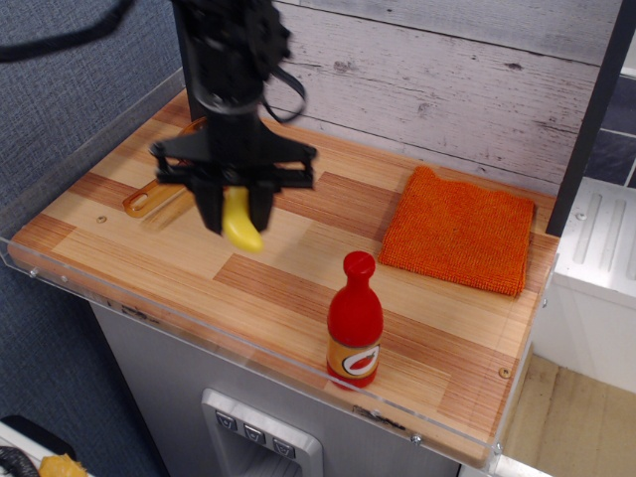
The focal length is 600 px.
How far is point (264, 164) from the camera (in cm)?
38.4
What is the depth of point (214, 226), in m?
0.411
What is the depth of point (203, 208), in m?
0.396
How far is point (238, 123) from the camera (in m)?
0.348
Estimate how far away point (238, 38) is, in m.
0.315
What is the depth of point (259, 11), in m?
0.292
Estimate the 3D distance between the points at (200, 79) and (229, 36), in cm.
3.3
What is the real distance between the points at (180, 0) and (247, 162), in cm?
12.0
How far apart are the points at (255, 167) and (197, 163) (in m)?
0.038
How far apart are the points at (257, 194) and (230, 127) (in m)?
0.053
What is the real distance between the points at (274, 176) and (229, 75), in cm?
8.0
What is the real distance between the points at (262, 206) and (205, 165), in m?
0.046
